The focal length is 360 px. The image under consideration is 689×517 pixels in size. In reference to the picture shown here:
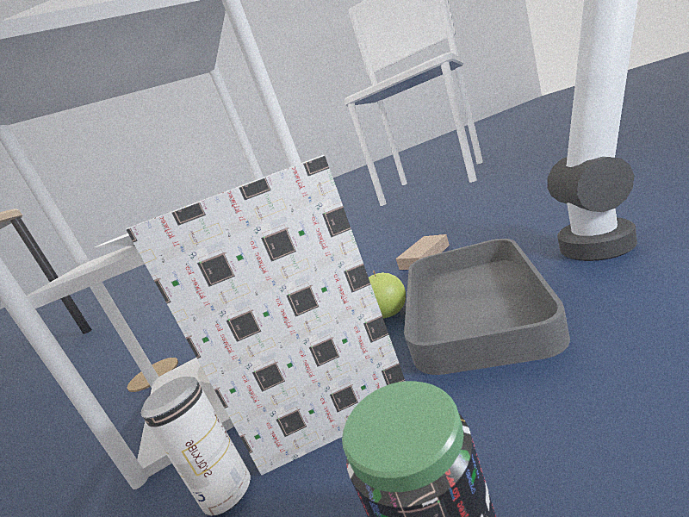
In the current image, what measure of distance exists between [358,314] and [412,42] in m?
1.629

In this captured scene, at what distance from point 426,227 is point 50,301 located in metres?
0.857

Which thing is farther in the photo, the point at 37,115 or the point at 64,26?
the point at 37,115

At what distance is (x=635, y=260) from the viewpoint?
1.679 feet

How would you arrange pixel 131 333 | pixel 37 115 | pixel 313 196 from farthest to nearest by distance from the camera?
1. pixel 131 333
2. pixel 37 115
3. pixel 313 196

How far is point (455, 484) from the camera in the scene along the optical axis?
199 mm

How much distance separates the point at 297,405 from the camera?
0.372 meters

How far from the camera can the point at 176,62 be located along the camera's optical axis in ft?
1.766

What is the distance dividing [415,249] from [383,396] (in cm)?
56.6

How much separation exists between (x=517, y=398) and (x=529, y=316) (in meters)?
0.146

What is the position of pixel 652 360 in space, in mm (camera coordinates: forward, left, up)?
(347, -300, -99)

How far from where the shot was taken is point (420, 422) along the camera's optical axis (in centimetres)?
22.0

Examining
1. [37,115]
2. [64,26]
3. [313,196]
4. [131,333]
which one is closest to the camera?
[313,196]

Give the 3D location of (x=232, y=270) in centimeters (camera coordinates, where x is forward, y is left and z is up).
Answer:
(32.7, 10.3, -1.1)

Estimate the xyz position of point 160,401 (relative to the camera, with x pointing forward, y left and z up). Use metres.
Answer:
(0.327, 0.169, -0.131)

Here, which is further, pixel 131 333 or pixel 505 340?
pixel 131 333

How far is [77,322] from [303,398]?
123.8 centimetres

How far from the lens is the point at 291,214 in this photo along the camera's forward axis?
12.89 inches

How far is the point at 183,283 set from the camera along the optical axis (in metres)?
0.320

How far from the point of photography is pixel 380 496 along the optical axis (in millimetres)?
204

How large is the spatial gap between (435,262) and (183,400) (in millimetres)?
496

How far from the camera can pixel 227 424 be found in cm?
47.3
